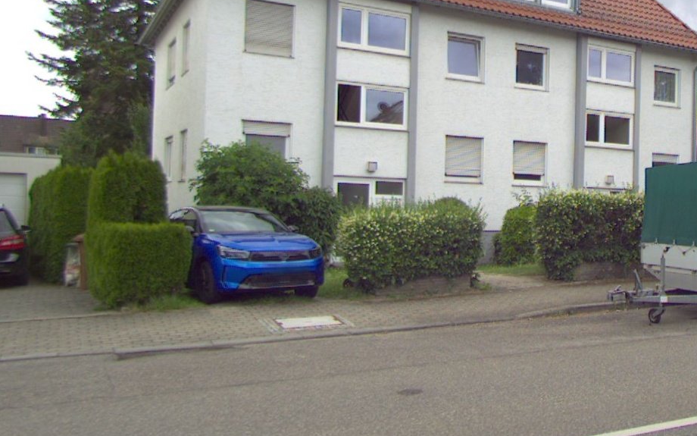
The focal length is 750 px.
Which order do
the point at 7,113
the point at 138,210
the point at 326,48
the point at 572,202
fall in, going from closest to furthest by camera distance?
1. the point at 138,210
2. the point at 572,202
3. the point at 326,48
4. the point at 7,113

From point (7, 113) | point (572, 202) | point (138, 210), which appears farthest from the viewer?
point (7, 113)

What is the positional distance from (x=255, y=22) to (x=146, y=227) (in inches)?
357

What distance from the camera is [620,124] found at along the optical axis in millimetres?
22780

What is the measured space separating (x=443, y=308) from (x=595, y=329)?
237cm

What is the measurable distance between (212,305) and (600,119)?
1525 centimetres

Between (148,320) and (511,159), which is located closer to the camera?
(148,320)

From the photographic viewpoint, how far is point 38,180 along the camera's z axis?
54.1 ft

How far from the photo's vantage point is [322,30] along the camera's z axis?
62.5 ft

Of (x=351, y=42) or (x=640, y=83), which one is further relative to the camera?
(x=640, y=83)

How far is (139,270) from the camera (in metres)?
10.7

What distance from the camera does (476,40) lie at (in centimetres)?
2071

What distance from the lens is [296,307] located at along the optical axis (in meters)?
10.8

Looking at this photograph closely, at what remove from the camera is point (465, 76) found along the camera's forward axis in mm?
20646

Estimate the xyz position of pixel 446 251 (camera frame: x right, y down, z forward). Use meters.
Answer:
(1.59, 0.52, 11.98)

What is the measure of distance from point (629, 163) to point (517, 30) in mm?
5453

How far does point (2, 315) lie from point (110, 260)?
153cm

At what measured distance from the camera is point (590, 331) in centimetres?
901

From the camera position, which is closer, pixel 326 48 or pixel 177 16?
pixel 326 48

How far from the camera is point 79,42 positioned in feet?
135

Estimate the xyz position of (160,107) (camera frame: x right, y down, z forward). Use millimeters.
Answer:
(-5592, -3286, 24491)

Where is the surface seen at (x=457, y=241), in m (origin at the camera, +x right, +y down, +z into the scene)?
(1.75, 0.37, 11.96)

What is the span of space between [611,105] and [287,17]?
33.3ft
